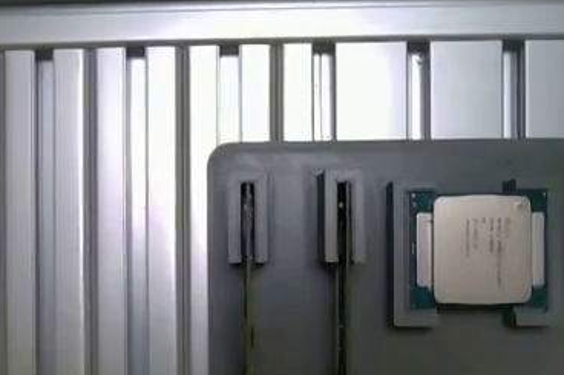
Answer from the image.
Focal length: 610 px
- Would the processor chip go between two walls 51 millimeters apart?
(A) No (B) Yes
- B
